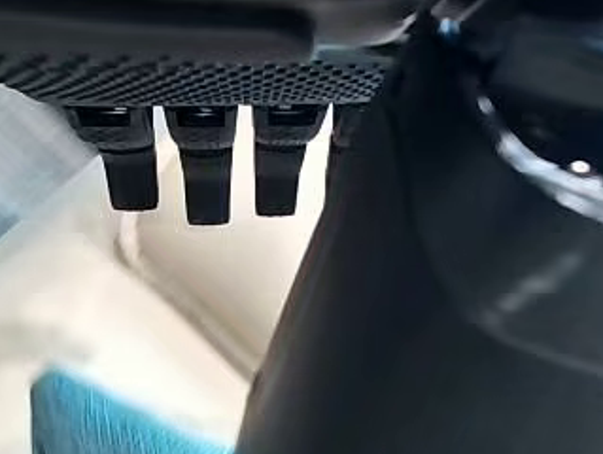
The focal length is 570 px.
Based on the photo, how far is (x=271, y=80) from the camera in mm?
83

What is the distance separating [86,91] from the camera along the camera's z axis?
0.088m

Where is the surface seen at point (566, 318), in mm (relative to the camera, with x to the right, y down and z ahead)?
(23, 8, 52)

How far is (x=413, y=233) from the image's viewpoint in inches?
2.22

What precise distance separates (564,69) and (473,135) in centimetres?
1.1

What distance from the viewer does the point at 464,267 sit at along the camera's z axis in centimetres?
5.4

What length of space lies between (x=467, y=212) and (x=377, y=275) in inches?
0.47

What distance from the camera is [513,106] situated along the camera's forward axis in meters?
0.055

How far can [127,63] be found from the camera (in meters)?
0.068

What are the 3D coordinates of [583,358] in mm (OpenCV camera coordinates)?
(25, 11, 54)

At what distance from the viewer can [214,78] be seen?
0.082 meters

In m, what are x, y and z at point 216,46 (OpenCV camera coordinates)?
(-0.009, -0.019, 0.059)

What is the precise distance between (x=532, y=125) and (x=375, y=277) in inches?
0.83

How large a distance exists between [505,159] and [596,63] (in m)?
0.013

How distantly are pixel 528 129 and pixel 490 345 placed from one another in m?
0.020

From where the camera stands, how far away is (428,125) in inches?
2.19

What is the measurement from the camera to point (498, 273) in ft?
0.172
